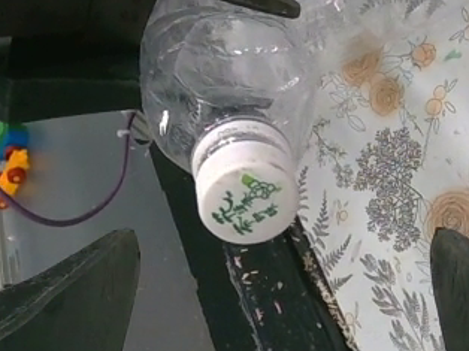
- What's the white cap at pixel (245, 166)'s width?
- 2.8 cm
